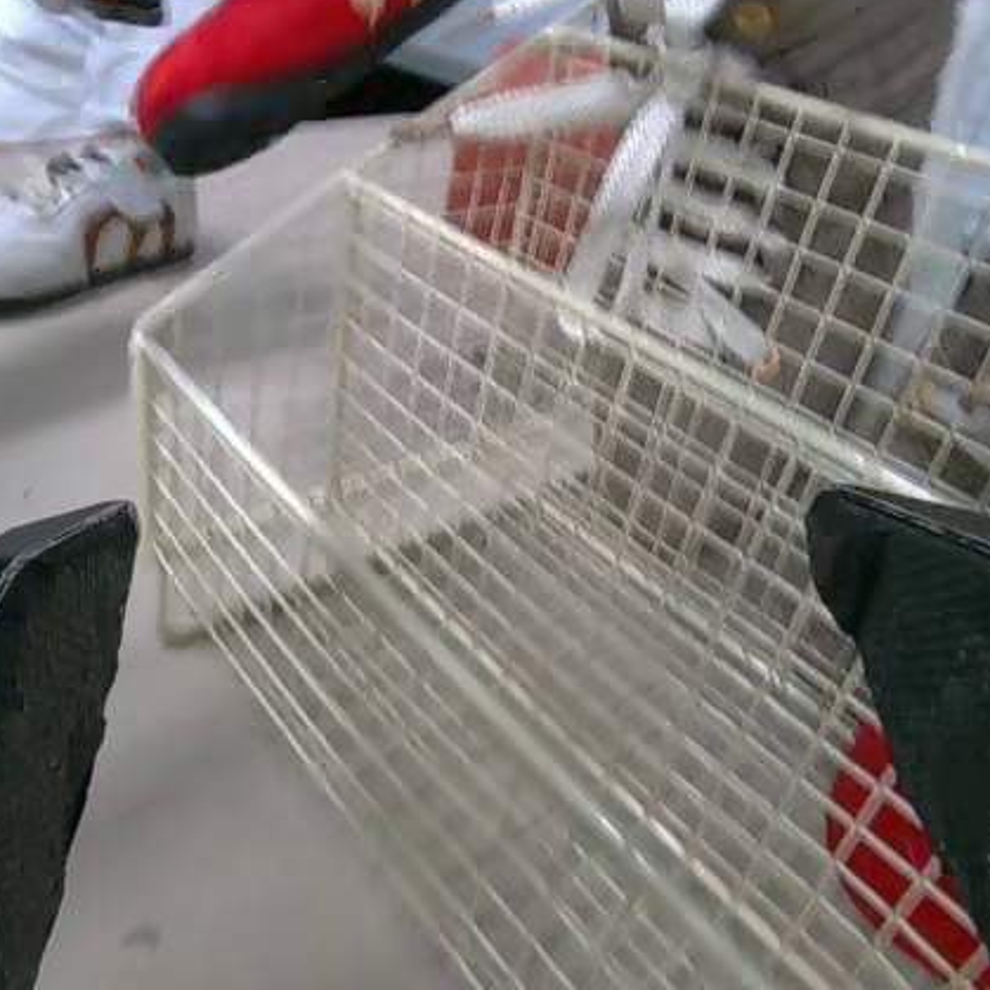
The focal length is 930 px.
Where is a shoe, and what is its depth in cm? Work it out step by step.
Location: (100, 216)
Edge pixels: (35, 175), (76, 294)
Span in pixels = sqrt((76 - 35)^2 + (294 - 175)^2) = 126 px
True span ≈ 6.1 cm
Depth = focal length * true span / span in pixels = 930 * 6.1 / 126 = 45.0 cm
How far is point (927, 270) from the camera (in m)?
0.221
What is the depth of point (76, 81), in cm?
86.5
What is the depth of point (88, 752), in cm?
8.6
